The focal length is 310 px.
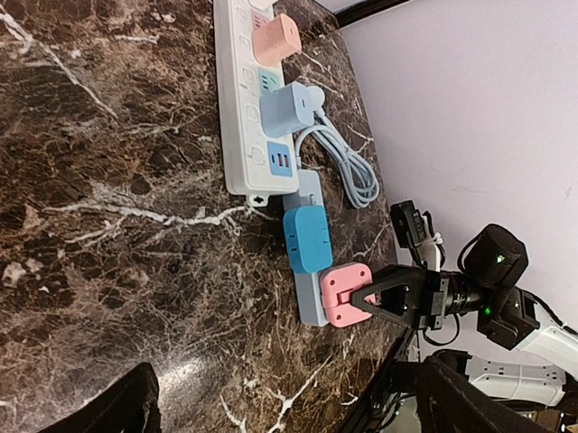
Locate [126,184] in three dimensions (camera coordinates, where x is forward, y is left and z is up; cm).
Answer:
(20.5, 11.2, 2.4)

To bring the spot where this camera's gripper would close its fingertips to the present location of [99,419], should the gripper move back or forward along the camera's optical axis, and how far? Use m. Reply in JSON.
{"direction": "back", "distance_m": 0.036}

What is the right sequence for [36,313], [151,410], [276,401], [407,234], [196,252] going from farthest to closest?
1. [407,234]
2. [276,401]
3. [196,252]
4. [36,313]
5. [151,410]

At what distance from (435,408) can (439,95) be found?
2.142 ft

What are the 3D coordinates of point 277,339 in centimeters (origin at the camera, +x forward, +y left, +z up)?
(30.6, 0.4, -12.7)

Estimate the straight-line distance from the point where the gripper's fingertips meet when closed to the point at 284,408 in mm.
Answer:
256

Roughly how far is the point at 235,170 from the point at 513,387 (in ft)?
1.74

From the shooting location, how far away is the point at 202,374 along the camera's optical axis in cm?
23.0

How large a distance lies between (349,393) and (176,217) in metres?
0.36

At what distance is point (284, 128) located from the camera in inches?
11.10

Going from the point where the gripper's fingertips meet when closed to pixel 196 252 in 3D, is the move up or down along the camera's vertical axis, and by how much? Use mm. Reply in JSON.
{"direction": "up", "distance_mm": 26}

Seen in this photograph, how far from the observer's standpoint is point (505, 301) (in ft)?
1.01

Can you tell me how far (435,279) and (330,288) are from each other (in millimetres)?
117

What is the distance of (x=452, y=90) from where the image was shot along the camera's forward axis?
1.798ft

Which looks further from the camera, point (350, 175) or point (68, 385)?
point (350, 175)

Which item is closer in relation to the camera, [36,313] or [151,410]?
[151,410]

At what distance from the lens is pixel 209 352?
240 millimetres

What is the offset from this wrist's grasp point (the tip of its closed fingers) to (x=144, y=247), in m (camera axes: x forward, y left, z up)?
(0.118, 0.102, 0.032)

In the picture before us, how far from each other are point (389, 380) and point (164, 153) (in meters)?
0.53

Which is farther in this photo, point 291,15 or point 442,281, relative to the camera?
point 291,15

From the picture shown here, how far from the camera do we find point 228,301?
0.26m

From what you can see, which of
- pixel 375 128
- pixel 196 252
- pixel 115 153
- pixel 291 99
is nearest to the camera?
pixel 115 153

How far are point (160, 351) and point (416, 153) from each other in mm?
617

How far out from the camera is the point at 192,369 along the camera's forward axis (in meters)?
0.22

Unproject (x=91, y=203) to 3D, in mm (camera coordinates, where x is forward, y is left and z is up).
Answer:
(182, 128, 10)

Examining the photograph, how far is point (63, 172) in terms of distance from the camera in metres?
0.17

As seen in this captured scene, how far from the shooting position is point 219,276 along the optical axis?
262mm
